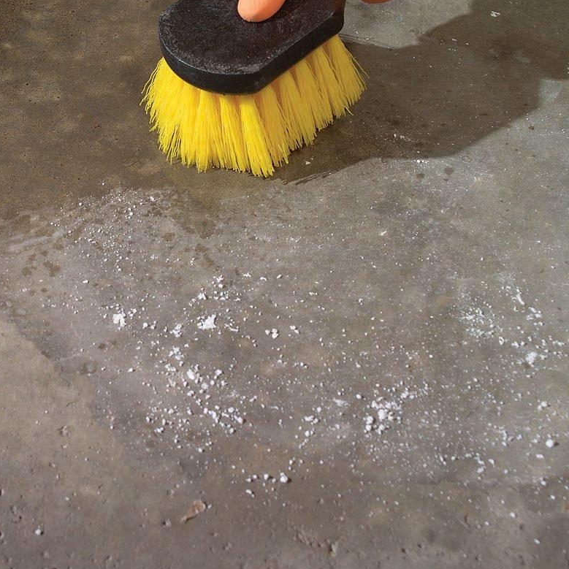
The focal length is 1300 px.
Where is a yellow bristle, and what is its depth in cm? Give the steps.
Position in the image: (254, 114)
Endpoints: (158, 134), (363, 88)
Span in pixels = sqrt((363 - 158)^2 + (134 - 88)^2) = 210 px
True span: about 11.5 cm
Depth = focal length * true span / span in pixels = 1300 * 11.5 / 210 = 71.2 cm
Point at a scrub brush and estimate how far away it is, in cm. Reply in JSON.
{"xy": [253, 71], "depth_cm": 65.8}
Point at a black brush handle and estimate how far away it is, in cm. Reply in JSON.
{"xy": [253, 44], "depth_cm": 66.8}
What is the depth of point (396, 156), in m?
0.725
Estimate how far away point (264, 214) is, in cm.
69.7
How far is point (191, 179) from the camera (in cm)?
71.6
